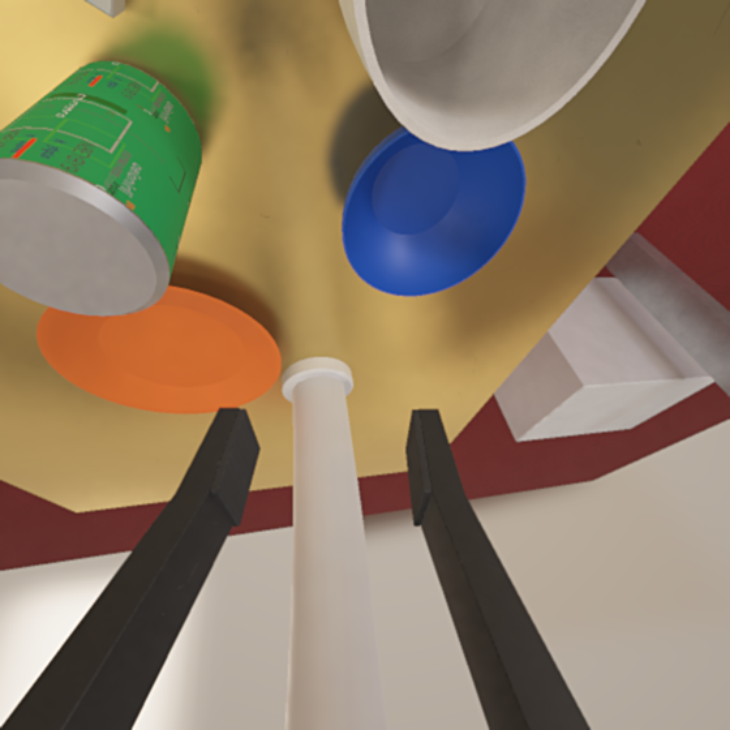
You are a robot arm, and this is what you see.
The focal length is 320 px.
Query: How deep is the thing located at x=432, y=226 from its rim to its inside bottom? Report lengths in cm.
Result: 4.4 cm.
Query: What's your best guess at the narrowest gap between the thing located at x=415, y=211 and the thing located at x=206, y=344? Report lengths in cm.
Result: 11.3 cm.
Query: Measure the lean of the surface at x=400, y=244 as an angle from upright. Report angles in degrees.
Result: 45 deg.
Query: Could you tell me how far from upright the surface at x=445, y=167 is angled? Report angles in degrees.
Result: 90 deg.
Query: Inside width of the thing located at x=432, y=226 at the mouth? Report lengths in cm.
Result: 12.1 cm.
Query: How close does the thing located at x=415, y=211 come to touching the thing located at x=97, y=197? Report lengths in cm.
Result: 8.4 cm.
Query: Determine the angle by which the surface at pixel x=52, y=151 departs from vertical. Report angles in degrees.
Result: 0 deg.
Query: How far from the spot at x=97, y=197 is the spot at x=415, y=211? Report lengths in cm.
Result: 20.7 cm.
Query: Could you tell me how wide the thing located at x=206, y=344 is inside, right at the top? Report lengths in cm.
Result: 20.0 cm.
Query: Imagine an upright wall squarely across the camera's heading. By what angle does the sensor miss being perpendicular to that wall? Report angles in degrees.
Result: 55 deg.
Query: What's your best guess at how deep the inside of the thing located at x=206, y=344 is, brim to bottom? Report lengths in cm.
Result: 1.6 cm.
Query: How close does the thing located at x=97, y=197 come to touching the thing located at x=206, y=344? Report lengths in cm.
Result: 6.3 cm.
